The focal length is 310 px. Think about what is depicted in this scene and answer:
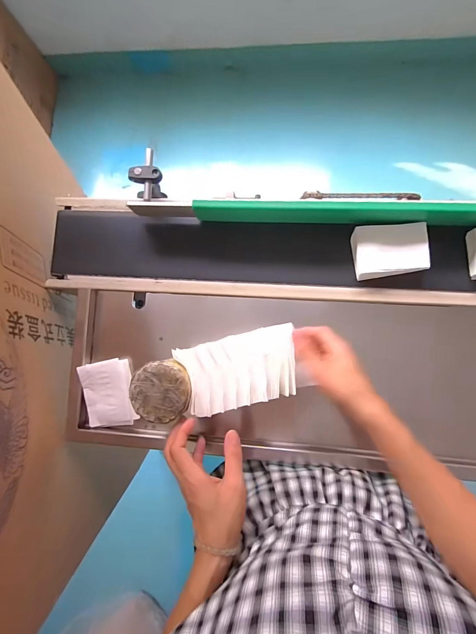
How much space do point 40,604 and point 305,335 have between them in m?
0.462

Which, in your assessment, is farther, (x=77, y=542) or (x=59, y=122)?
(x=59, y=122)

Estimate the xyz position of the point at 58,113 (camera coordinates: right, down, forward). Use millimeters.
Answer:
(-918, -1042, 1592)

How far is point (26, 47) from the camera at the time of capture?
1.388 m

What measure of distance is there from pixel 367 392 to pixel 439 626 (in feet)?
0.638

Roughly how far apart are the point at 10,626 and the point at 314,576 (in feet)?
1.100

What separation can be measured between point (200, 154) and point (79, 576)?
2.114m

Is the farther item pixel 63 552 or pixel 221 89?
pixel 221 89

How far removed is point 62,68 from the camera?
4.885ft

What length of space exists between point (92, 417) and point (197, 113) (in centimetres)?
174.2

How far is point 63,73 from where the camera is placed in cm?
151.6

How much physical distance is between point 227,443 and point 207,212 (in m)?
0.342

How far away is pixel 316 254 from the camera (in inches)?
22.87

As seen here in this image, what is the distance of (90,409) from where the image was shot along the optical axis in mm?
506

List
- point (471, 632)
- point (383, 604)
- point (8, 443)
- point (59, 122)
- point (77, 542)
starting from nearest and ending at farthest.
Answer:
point (471, 632)
point (383, 604)
point (8, 443)
point (77, 542)
point (59, 122)

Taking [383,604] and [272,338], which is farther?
[272,338]

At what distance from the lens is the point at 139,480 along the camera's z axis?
4.786ft

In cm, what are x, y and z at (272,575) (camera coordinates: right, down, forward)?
(2.8, 21.2, 25.4)

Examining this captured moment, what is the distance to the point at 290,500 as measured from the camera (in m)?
0.394

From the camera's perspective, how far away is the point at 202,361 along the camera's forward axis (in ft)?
1.439

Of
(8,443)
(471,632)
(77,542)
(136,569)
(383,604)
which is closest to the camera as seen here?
(471,632)

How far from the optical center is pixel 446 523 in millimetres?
334

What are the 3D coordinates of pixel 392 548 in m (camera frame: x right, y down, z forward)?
(0.133, 0.201, 0.269)
